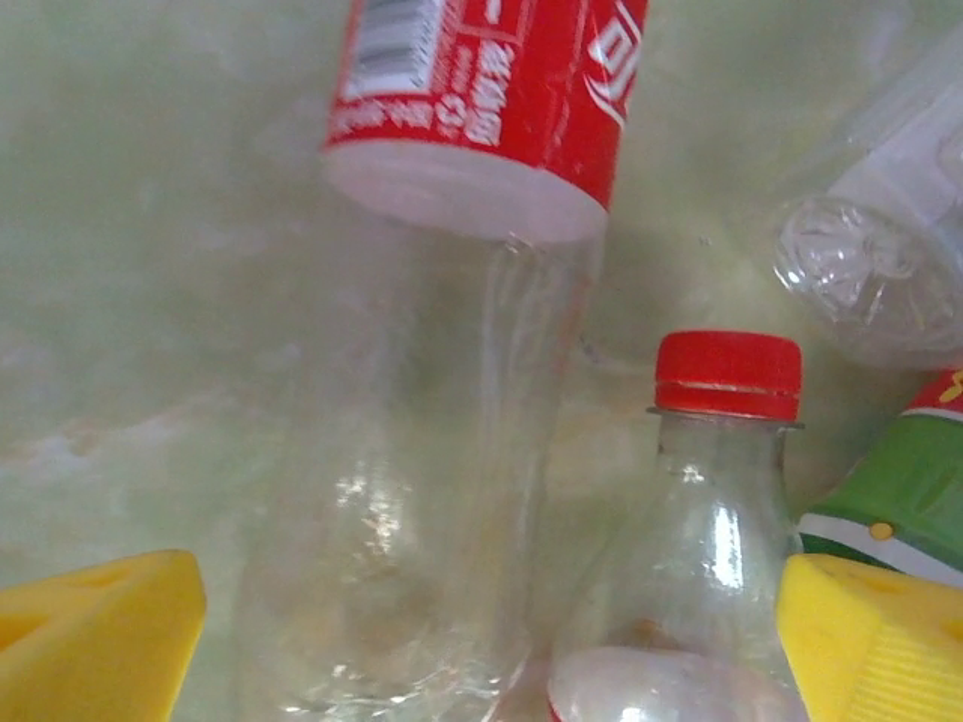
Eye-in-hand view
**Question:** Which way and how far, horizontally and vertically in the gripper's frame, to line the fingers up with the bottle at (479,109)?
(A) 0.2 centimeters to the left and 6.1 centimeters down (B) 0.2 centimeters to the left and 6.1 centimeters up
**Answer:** (B) 0.2 centimeters to the left and 6.1 centimeters up

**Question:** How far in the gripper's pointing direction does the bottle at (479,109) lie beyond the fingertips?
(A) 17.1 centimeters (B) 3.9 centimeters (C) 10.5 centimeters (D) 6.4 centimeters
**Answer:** (B) 3.9 centimeters

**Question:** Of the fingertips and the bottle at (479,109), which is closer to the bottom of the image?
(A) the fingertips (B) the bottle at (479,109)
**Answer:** (A) the fingertips

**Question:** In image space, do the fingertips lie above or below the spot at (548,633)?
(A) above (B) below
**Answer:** (A) above

